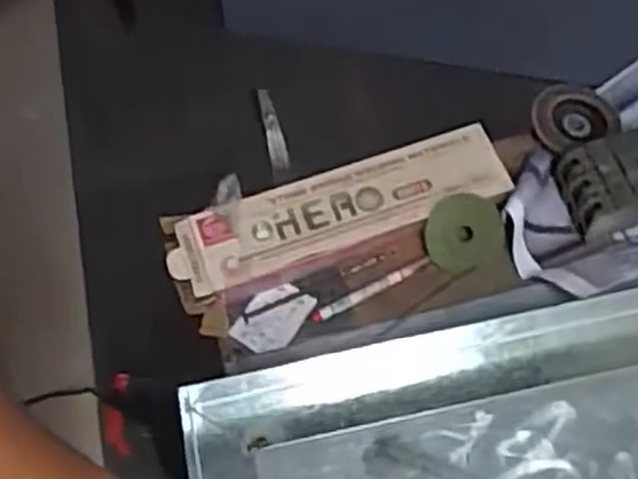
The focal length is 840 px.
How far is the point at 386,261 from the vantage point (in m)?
0.826

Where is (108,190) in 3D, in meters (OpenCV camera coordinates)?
(-0.530, -0.122, 2.086)

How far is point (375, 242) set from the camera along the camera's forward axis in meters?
0.823

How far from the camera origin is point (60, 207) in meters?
2.131

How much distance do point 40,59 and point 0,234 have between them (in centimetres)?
61.3

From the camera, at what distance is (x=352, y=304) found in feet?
2.647

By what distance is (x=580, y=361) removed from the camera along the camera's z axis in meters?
0.771

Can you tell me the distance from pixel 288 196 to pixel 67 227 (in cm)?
148.8

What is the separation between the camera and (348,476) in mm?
719

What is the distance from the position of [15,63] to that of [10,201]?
0.450 metres

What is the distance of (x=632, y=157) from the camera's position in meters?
0.800

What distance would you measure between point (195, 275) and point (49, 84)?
47.84 inches

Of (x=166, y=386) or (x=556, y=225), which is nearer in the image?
(x=556, y=225)

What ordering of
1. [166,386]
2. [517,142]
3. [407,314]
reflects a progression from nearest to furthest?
[407,314] < [517,142] < [166,386]

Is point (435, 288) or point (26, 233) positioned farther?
point (26, 233)

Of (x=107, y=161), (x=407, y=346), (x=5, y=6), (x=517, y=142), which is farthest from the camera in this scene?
(x=107, y=161)

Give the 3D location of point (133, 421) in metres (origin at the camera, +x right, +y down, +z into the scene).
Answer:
(-0.298, 0.292, 1.333)

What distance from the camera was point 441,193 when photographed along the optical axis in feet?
2.726

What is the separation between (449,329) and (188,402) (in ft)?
0.793

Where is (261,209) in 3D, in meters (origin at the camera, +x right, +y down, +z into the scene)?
(-0.056, -0.030, 0.813)

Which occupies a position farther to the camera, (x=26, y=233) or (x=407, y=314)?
(x=26, y=233)

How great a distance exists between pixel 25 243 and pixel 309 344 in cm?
162.7

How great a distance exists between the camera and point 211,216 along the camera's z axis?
81.3cm
